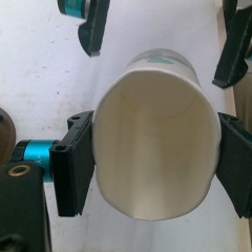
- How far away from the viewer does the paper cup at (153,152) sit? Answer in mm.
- About 116mm
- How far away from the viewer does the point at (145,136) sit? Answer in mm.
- About 117mm
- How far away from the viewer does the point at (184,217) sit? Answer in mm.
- About 215mm
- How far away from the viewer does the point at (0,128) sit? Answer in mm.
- About 255mm
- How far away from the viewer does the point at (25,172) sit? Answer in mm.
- About 70mm
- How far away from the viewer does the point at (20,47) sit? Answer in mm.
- About 314mm
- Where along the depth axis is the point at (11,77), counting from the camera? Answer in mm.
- About 295mm
